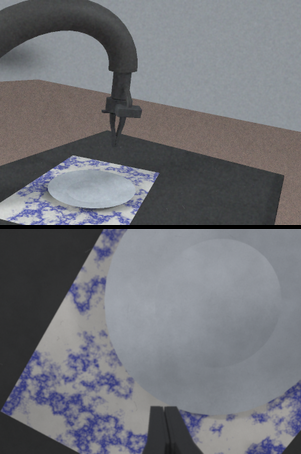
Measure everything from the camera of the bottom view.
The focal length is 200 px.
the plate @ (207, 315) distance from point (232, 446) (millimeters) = 150
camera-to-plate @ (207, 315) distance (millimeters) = 193
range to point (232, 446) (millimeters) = 221
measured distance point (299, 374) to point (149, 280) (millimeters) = 171
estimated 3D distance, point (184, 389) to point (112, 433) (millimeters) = 93
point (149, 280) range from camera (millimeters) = 183
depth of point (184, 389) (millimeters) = 196
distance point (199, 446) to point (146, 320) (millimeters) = 152
